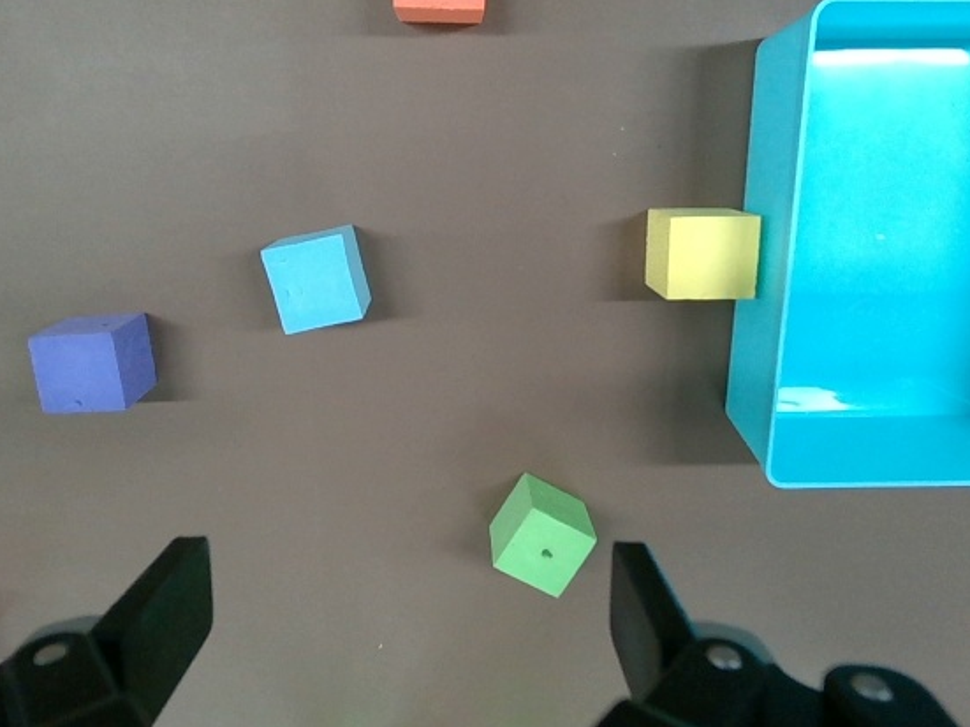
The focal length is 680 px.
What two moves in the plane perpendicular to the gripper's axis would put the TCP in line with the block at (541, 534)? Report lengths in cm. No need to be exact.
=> It's 8 cm to the right and 16 cm down in the gripper's frame.
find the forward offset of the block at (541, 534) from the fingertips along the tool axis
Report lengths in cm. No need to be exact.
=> About 35 cm.
